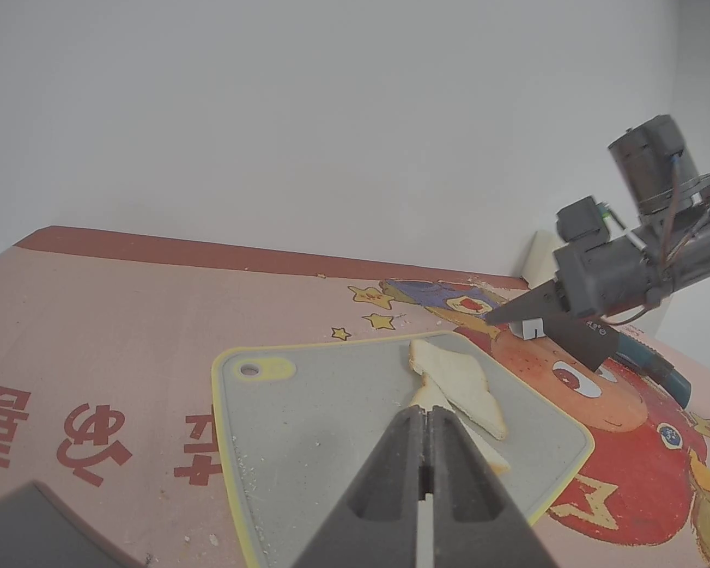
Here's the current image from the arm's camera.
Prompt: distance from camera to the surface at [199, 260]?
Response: ~36.5 centimeters

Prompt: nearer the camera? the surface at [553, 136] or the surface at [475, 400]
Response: the surface at [475, 400]

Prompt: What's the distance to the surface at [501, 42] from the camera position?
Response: ~43.7 centimeters

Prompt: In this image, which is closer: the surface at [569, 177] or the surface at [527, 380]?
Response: the surface at [527, 380]

